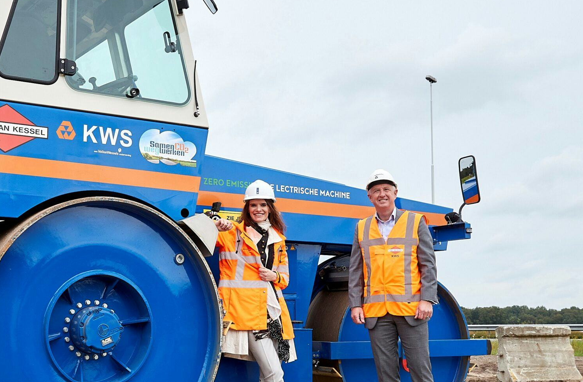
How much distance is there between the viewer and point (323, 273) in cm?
747

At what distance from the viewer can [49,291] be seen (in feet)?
16.3

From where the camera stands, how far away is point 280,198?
6.89 metres

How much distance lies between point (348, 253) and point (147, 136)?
284 centimetres

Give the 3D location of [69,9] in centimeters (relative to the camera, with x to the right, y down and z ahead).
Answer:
(-149, -122, 531)

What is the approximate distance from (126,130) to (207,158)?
1138mm

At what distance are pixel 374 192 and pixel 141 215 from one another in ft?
6.52

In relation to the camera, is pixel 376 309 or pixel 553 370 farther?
pixel 553 370

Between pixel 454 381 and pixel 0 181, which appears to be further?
pixel 454 381

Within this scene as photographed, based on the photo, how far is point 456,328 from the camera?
7806 mm

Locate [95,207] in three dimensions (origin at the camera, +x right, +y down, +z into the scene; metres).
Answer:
(-1.31, 0.11, 5.26)

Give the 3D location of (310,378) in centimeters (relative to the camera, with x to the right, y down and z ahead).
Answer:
(15, 155, 659)

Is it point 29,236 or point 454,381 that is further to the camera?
point 454,381

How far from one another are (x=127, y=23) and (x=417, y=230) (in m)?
2.71

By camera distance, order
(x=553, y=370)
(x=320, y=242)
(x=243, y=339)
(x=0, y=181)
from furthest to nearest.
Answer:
(x=553, y=370) > (x=320, y=242) > (x=243, y=339) > (x=0, y=181)

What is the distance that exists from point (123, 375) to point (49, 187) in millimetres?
1337

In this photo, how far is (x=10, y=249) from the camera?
4887 mm

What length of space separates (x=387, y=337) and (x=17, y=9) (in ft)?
11.9

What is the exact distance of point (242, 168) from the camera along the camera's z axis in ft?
21.7

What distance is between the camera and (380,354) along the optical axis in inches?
248

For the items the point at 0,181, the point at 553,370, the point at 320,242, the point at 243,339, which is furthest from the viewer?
the point at 553,370

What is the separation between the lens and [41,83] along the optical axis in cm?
508

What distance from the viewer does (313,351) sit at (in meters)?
6.92
